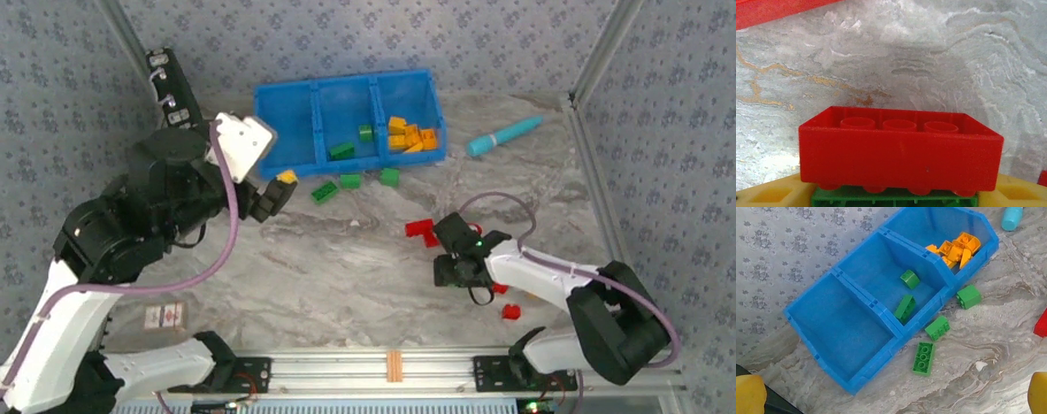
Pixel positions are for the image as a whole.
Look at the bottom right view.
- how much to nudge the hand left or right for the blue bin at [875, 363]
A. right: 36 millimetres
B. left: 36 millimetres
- B.
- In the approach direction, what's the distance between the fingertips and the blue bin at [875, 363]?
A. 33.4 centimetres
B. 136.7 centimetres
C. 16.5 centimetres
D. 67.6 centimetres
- A.
